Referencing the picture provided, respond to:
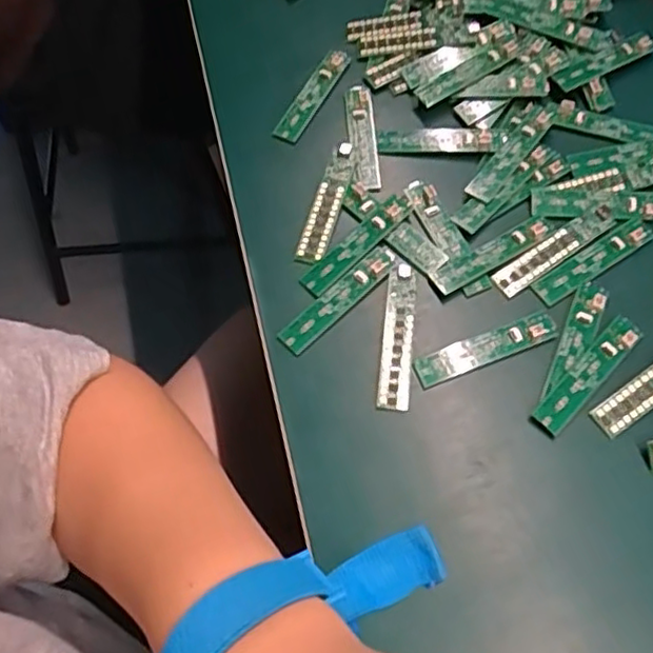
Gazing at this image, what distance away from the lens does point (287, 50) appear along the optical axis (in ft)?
1.589

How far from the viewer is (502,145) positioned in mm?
443

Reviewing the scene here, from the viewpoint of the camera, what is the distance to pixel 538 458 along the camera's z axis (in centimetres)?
36.6

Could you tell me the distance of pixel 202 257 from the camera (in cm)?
115.4

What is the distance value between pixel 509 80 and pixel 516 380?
0.211 m

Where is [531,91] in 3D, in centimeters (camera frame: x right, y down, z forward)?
(13.6, -15.6, 45.5)

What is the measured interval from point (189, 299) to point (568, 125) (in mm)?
892

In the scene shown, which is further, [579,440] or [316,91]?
[316,91]

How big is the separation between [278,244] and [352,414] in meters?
0.121

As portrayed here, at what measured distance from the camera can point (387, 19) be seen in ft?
1.630

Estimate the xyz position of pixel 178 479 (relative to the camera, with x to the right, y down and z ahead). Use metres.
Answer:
(-0.051, 0.052, 0.234)

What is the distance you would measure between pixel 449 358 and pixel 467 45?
9.09 inches

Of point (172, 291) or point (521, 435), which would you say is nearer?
point (521, 435)

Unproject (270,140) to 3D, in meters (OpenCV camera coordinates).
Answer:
(-0.038, -0.125, 0.462)

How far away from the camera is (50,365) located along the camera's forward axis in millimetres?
276

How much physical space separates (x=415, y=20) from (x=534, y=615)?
0.394 metres

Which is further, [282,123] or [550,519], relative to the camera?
[282,123]

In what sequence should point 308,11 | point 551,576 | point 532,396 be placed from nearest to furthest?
1. point 551,576
2. point 532,396
3. point 308,11

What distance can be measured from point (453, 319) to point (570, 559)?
0.142 meters

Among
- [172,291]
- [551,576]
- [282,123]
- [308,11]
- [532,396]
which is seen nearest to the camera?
[551,576]

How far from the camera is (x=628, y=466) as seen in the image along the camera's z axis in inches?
14.27

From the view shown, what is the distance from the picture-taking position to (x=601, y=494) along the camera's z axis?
358 mm

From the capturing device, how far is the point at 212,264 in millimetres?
1170
